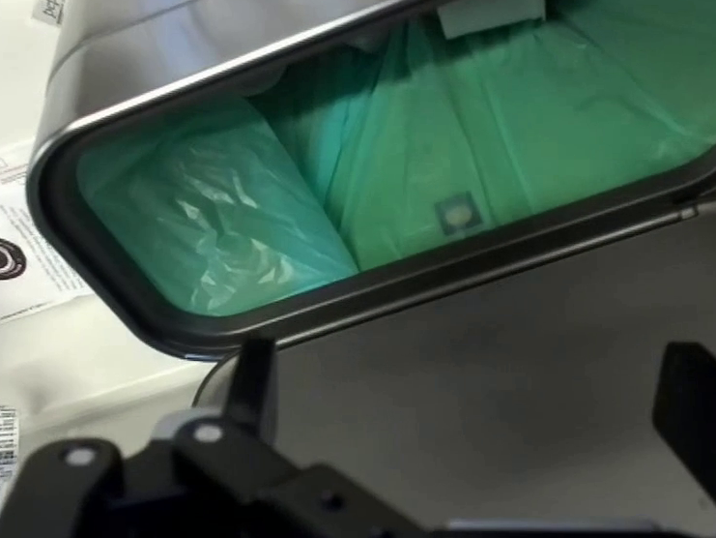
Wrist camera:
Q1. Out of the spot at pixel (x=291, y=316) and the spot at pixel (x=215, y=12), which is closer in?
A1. the spot at pixel (x=215, y=12)

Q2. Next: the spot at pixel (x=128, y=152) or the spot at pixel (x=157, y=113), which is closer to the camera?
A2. the spot at pixel (x=157, y=113)

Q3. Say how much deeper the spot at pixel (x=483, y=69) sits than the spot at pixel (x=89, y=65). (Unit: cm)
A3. 10.5 cm

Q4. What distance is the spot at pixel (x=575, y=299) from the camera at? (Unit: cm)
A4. 25.2 cm

